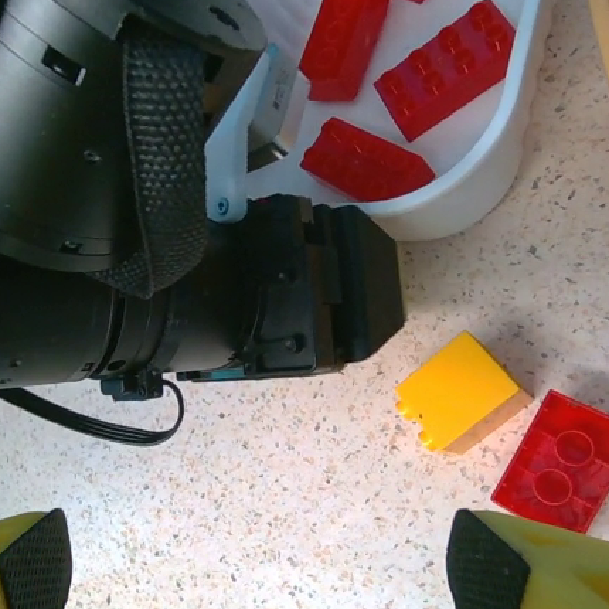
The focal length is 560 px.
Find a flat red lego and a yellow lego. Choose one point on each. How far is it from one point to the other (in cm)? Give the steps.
Flat red lego: at (567, 460), depth ≈ 19.8 cm
Yellow lego: at (459, 393), depth ≈ 21.7 cm
Gap across the image ≈ 3.9 cm
Depth gap = 21.7 - 19.8 = 1.9 cm
Straight-line distance = √(gap across the image² + depth gap²) = √(3.9² + 1.9²) = 4.3 cm
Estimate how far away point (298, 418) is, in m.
0.291
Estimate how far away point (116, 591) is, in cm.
33.7
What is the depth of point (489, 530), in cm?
7.9
